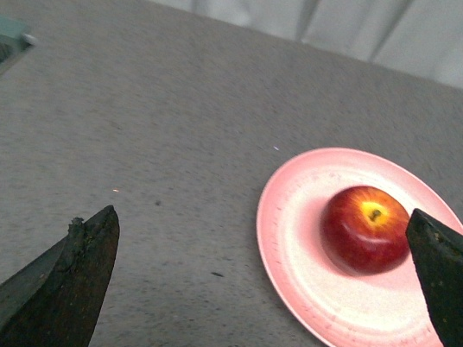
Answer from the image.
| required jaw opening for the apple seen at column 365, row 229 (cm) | 7.6 |
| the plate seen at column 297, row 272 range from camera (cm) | 32.7 |
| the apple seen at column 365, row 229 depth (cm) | 28.8 |
